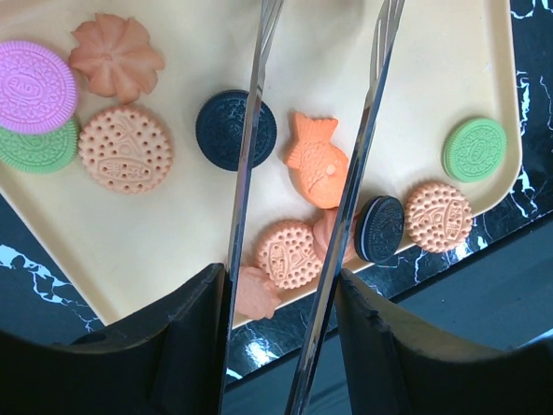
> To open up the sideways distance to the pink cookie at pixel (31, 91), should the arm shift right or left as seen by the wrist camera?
right
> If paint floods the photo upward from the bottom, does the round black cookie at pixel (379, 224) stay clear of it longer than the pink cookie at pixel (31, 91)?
no
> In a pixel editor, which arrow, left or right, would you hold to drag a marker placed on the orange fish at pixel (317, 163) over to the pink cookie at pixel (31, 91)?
left
